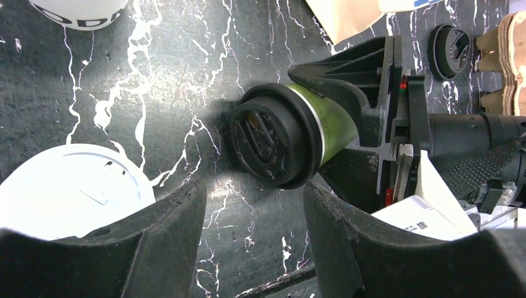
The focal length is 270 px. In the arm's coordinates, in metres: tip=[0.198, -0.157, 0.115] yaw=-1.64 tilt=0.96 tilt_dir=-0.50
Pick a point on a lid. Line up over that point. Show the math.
Lid: at (79, 187)
Where the gripper would land: (196, 167)
Gap right in the picture ≈ -0.088 m
Gap up in the picture ≈ -0.010 m
Picture right, in the arm's axes = (cos(yaw), sin(yaw)) = (cos(-1.64), sin(-1.64)) = (-0.069, -0.998)
Picture up, in the arm's axes = (-sin(yaw), cos(yaw)) = (0.998, -0.069)
Move = gap right × picture right + gap up × picture up = -0.088 × (-0.069, -0.998) + (-0.010) × (0.998, -0.069) = (-0.004, 0.089) m
Target = tip + move = (0.198, -0.157) + (-0.004, 0.089) = (0.194, -0.068) m
Distance to move = √((-0.004)² + 0.089²) = 0.089 m
Lined up before the move (within 0.02 m)? 0.089 ≥ 0.02, so no
